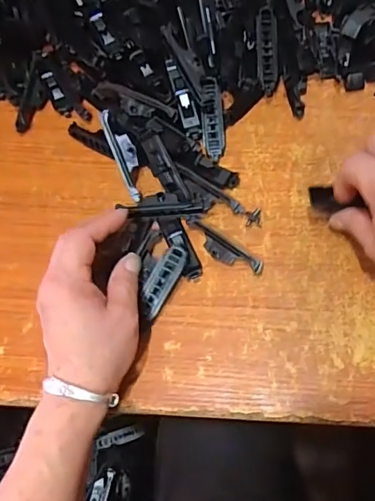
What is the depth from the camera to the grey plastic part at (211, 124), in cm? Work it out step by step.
Opposite edges: (209, 77), (215, 161)
Real span across the line of sight ≈ 7.9 cm
Apparent span = sqrt((215 - 209)^2 + (161 - 77)^2) = 84 px
Focal length ≈ 480 px
Distance = focal length * real span / apparent span = 480 * 7.9 / 84 = 45.1 cm
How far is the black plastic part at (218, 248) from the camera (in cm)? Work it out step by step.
Opposite edges: (185, 219), (261, 272)
Real span across the line of sight ≈ 8.0 cm
Apparent span = sqrt((261 - 185)^2 + (272 - 219)^2) = 93 px
Distance = focal length * real span / apparent span = 480 * 8.0 / 93 = 41.3 cm
